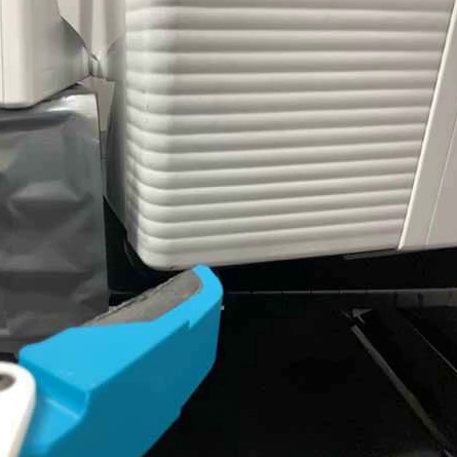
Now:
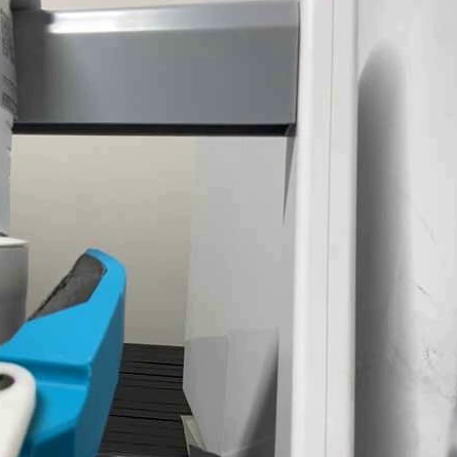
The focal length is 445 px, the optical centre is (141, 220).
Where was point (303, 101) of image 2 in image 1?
out of view
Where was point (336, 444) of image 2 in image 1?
out of view
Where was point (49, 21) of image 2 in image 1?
out of view
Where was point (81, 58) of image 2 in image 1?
out of view
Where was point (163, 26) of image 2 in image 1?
out of view
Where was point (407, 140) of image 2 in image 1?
out of view
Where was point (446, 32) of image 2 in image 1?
out of view
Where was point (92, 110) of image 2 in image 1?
out of view
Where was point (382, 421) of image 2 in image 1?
out of view
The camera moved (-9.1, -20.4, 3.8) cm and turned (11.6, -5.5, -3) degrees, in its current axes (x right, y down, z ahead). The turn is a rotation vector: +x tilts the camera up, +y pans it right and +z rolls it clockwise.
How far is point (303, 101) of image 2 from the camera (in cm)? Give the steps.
Match in image 1: out of view, so can't triangulate
Estimated depth ≈ 16.3 cm
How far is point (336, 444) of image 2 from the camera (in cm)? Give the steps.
Match in image 1: out of view, so can't triangulate
Estimated depth ≈ 14.8 cm
